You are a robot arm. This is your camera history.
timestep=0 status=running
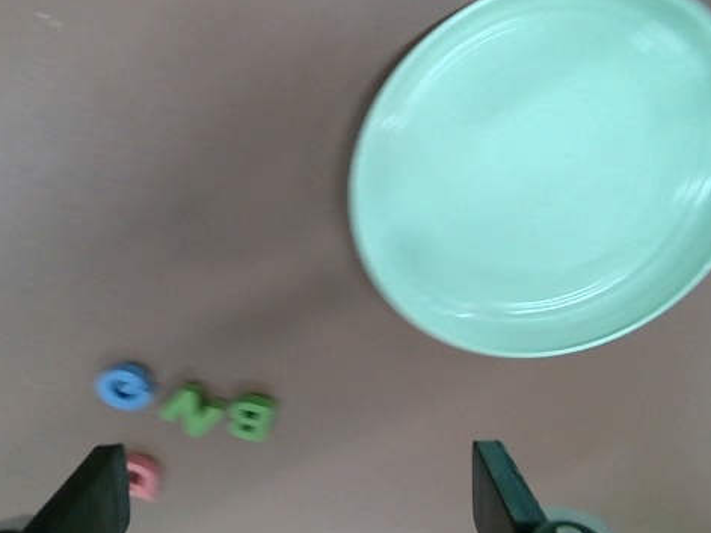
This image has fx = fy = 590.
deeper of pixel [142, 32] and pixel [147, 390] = pixel [147, 390]
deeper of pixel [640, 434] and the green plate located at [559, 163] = pixel [640, 434]
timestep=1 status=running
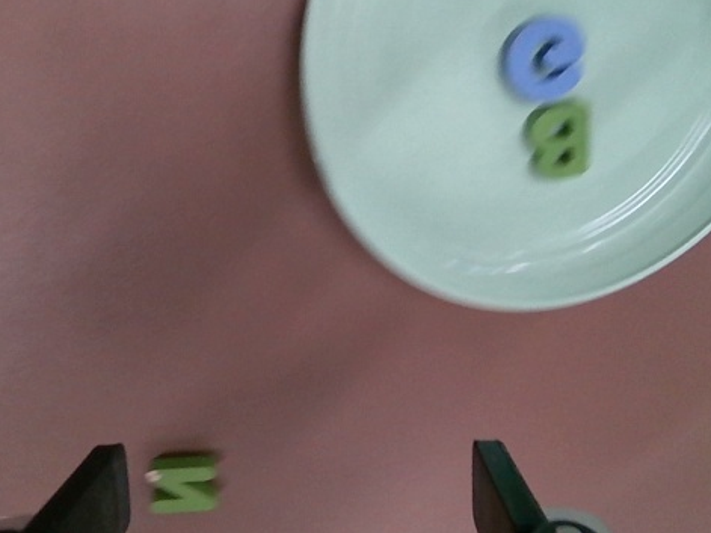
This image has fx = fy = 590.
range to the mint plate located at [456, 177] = 23.9 centimetres
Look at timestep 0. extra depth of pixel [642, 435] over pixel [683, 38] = 13.6 centimetres
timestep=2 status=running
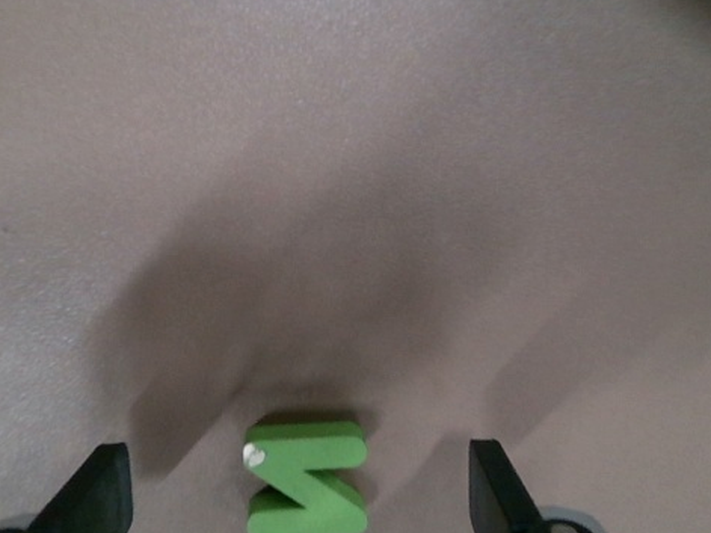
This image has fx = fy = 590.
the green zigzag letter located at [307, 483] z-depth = 15.4 centimetres
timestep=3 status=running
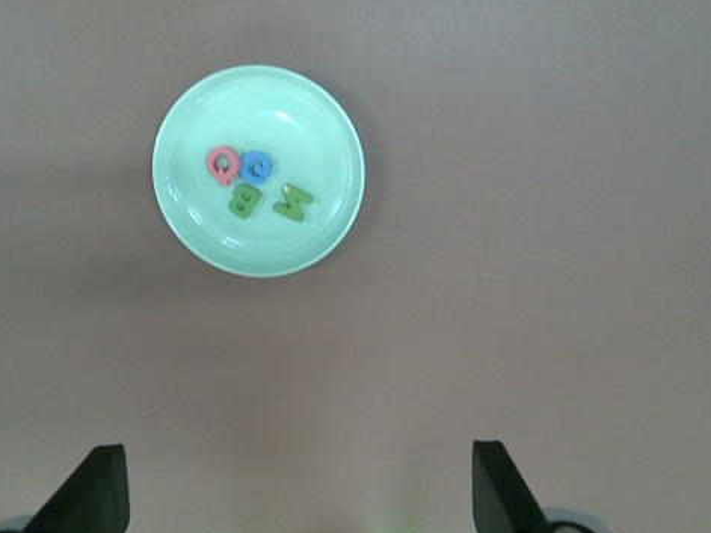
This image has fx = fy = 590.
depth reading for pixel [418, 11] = 52.2 centimetres
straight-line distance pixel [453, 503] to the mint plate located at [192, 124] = 50.5 centimetres
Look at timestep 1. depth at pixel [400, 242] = 23.0 centimetres
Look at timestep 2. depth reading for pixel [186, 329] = 14.8 centimetres
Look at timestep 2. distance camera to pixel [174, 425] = 15.4 centimetres
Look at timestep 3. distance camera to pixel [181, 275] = 59.5 centimetres
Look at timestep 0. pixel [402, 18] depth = 27.2 centimetres
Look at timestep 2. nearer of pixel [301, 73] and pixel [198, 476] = pixel [301, 73]
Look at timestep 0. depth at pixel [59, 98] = 28.6 centimetres
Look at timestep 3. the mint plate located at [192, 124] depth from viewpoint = 53.8 centimetres
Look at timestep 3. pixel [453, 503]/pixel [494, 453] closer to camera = pixel [494, 453]
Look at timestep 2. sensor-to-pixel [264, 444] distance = 15.0 centimetres
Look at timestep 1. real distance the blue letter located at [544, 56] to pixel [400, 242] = 8.8 centimetres
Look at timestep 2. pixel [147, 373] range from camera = 15.0 centimetres
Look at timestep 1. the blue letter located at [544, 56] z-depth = 21.6 centimetres
